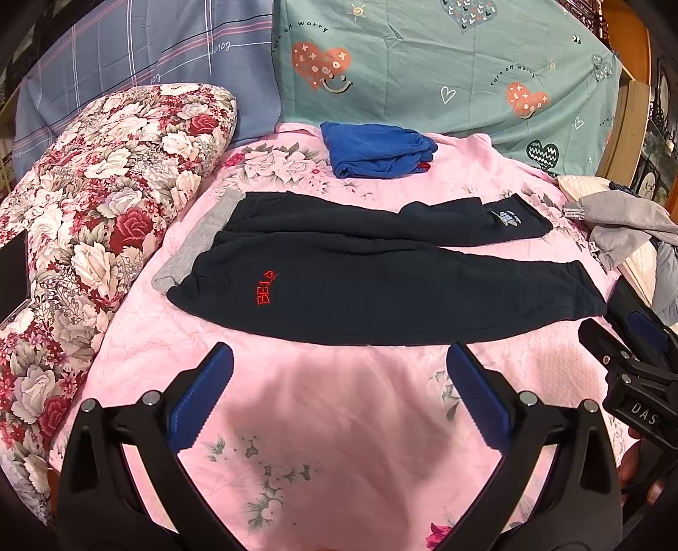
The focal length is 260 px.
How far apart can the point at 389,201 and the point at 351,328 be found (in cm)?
26.8

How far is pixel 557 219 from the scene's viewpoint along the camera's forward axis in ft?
1.531

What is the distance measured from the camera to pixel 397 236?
0.349 meters

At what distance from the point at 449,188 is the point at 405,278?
28.6 centimetres

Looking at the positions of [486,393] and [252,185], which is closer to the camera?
[486,393]

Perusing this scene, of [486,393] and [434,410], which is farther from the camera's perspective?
[434,410]

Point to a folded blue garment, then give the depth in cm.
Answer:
(377, 148), 46.7 cm

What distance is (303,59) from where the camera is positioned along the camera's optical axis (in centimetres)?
49.1

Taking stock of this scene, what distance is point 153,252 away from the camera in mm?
324

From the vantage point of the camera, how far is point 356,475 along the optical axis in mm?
155

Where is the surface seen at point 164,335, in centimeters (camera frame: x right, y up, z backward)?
(-19.7, -7.3, -24.0)

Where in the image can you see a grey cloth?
(199,241)

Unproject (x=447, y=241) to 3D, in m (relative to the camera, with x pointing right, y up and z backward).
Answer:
(0.161, 0.043, -0.363)

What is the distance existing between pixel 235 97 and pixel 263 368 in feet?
2.025

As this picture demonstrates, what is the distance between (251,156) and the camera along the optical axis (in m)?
0.520

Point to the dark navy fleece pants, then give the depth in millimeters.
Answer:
[381, 292], 297 millimeters

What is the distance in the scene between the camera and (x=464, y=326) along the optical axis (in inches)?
10.58

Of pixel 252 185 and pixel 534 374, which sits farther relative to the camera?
pixel 252 185

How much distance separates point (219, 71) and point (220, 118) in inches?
7.17

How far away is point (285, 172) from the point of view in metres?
0.479

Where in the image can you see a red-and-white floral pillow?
[97, 203]
